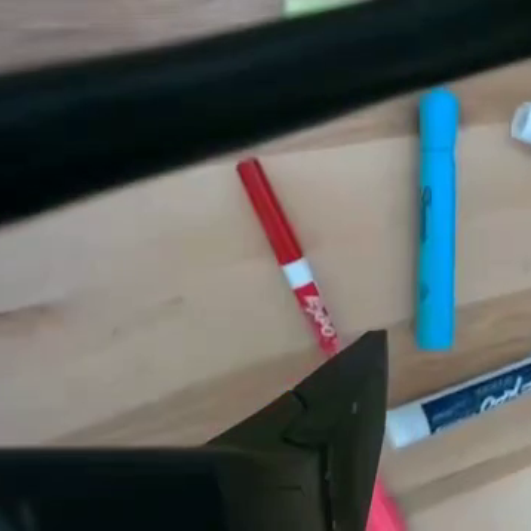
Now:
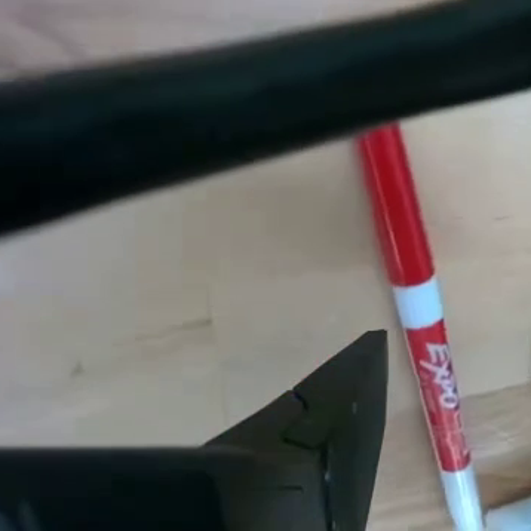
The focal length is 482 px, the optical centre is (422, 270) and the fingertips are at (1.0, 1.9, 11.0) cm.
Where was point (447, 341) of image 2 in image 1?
[318, 294]
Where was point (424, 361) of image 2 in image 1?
[306, 307]
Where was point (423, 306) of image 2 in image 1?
[299, 274]
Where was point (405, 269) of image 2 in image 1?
[280, 252]
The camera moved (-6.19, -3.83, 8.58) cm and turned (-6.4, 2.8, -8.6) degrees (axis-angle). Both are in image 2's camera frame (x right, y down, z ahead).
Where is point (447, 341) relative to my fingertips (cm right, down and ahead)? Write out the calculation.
Match in image 1: (318, 294)
Lens distortion: small
With the camera's turn undone = (318, 294) rotated by (6.4, -2.8, 8.6) degrees = (294, 222)
Disparity in x = 294 − 447 = -153 px
Pixels from centre = 294 − 422 = -128 px
Depth = (focal length × move right − pixels from centre × move ahead) ÷ disparity = (482 × (-6.19) − (-128) × 8.58) ÷ (-153) = (-2983.58 − (-1098.24)) ÷ (-153) = -1885.34 ÷ (-153) = 12.3 cm
Right of the camera = (x − centre x) × depth ÷ focal length = (447 − 422) × 12.3 ÷ 482 = 0.6 cm
Down from the camera = (y − centre y) × depth ÷ focal length = (341 − 270) × 12.3 ÷ 482 = 1.8 cm
From the fingertips = (right, down, depth) − fingertips = (0.6, 1.8, 12.3) − (1.0, 1.9, 11.0) = (-0.4, -0.1, 1.3) cm
Between the fingers? maybe
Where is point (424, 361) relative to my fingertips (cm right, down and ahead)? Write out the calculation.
Match in image 1: (306, 307)
Lens distortion: small
With the camera's turn undone = (306, 307) rotated by (6.4, -2.8, 8.6) degrees = (281, 234)
Disparity in x = 281 − 424 = -143 px
Pixels from centre = 281 − 422 = -141 px
Depth = (focal length × move right − pixels from centre × move ahead) ÷ disparity = (482 × (-6.19) − (-141) × 8.58) ÷ (-143) = (-2983.58 − (-1209.78)) ÷ (-143) = -1773.8 ÷ (-143) = 12.4 cm
Right of the camera = (x − centre x) × depth ÷ focal length = (424 − 422) × 12.4 ÷ 482 = 0.1 cm
Down from the camera = (y − centre y) × depth ÷ focal length = (361 − 270) × 12.4 ÷ 482 = 2.3 cm
From the fingertips = (right, down, depth) − fingertips = (0.1, 2.3, 12.4) − (1.0, 1.9, 11.0) = (-0.9, 0.4, 1.4) cm
Between the fingers? maybe
